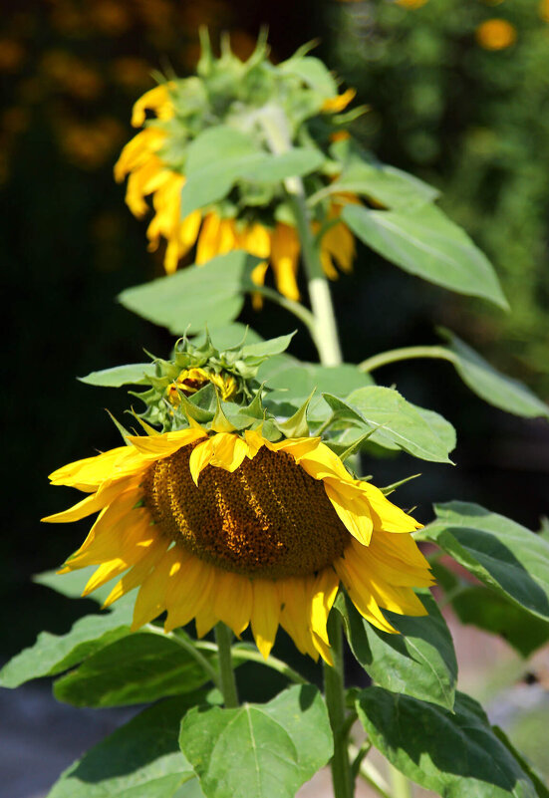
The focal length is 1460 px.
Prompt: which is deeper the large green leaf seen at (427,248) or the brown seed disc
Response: the large green leaf

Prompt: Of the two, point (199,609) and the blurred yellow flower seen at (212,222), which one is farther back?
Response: the blurred yellow flower seen at (212,222)

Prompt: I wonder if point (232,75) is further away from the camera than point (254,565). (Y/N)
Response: Y

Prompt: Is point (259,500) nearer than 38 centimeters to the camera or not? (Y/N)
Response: N

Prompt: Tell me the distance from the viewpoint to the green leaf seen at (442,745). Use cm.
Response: around 71.5 centimeters

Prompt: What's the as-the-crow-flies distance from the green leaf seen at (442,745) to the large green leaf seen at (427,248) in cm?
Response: around 33.5 centimeters

